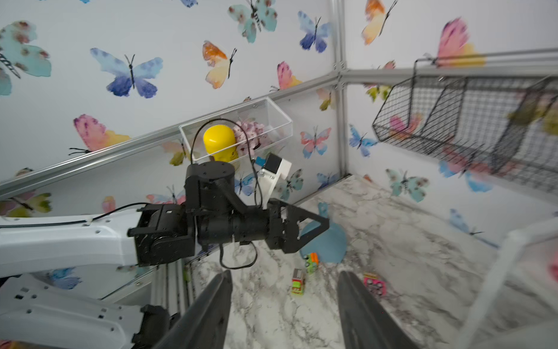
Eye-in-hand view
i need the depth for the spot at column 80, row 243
9.5 inches
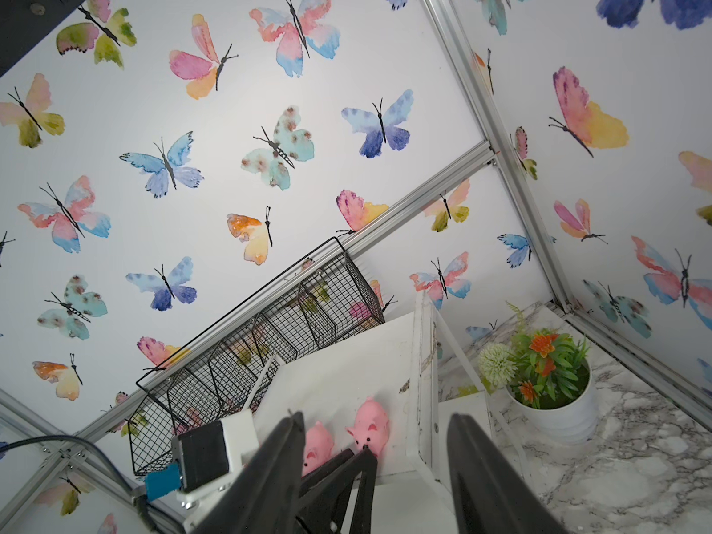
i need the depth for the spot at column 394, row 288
27.1 inches
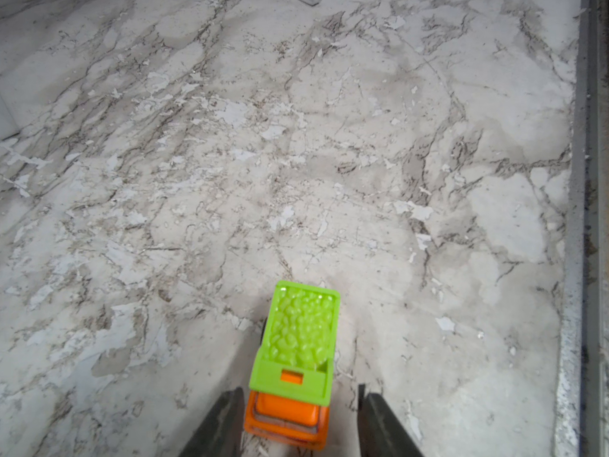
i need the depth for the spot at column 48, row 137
7.5 inches
